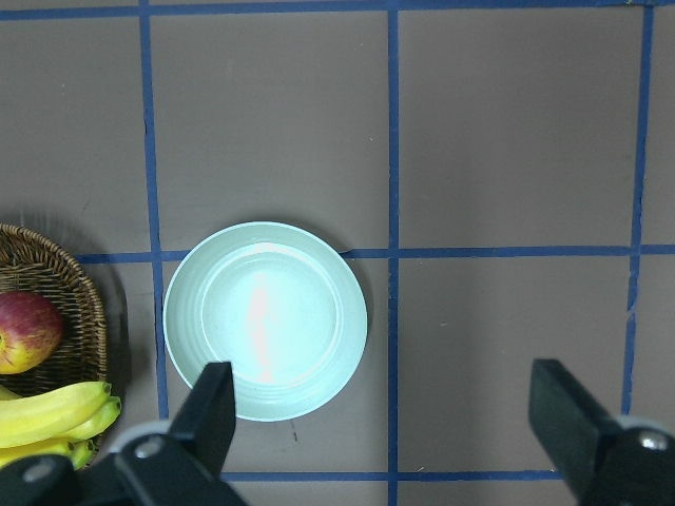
900 mm: is the point at 614,280 farther than that from the camera?
no
Measure the point at 574,28 to the point at 248,453, straight line. Measure in millimeters.
536 mm
Now find how far the point at 653,251 is from the point at 91,363. Measure in millimeters.
572 mm
Distance from the point at 614,280 to the point at 29,312? Measure in millimeters.
561 mm
Depth to the point at 574,28, please. Measure in millimeters.
469 mm
how far away is the point at 653,251 from the camera in this shot
Measure in millimeters.
491 mm
So which is further, the point at 29,312 or the point at 248,453?
the point at 248,453
